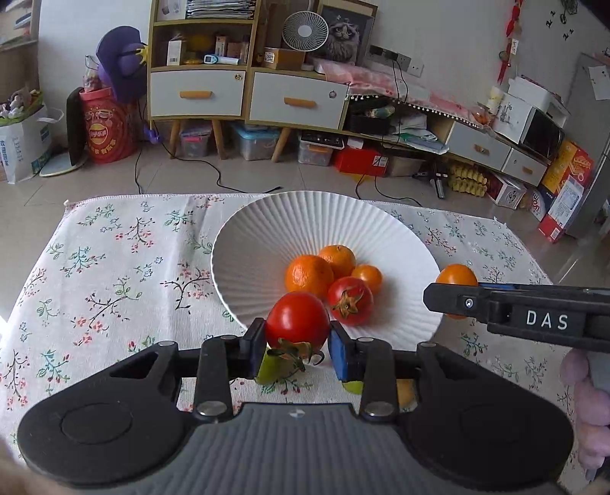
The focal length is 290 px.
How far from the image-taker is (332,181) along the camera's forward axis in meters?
1.118

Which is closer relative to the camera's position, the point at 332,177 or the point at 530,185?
the point at 332,177

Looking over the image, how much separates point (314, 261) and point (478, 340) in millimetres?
200

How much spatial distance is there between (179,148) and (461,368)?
1.228 metres

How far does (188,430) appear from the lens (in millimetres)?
51

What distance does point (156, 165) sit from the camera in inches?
39.56

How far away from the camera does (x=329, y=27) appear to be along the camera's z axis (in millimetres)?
918

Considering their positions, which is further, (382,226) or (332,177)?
(332,177)

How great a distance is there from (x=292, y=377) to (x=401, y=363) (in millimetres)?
130

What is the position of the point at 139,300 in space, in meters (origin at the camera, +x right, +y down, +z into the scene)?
(-0.140, 0.036, 0.225)

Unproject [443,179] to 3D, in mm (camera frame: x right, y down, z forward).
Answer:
(706, -394, 1200)

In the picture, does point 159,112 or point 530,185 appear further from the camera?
point 530,185

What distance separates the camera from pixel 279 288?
24.3cm

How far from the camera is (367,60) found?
105.7 centimetres

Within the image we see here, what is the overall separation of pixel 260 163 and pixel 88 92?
33.14 inches

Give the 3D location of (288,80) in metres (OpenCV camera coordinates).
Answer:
(-0.031, -0.652, 0.881)

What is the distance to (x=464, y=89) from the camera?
3.764ft

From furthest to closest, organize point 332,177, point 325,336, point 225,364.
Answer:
point 332,177 > point 325,336 > point 225,364

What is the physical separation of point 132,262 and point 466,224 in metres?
0.495

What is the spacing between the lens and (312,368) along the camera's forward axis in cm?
21.1

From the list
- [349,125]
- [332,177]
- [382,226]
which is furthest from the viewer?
[332,177]

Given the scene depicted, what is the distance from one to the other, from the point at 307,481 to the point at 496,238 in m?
0.522

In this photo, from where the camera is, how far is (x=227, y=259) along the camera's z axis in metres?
0.231
